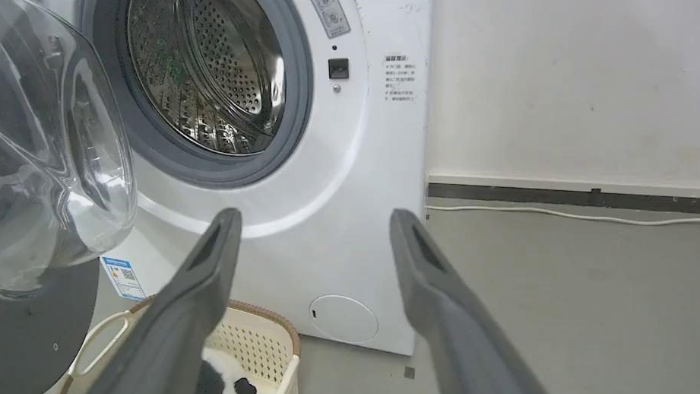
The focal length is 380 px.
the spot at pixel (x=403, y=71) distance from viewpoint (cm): 37.9
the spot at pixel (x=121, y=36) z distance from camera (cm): 50.9
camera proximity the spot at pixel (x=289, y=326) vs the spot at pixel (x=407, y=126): spot at pixel (x=407, y=126)
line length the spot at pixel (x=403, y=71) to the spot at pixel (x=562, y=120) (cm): 66.7
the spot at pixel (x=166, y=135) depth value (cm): 57.8
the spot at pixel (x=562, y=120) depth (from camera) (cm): 89.2
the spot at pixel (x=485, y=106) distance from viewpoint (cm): 90.9
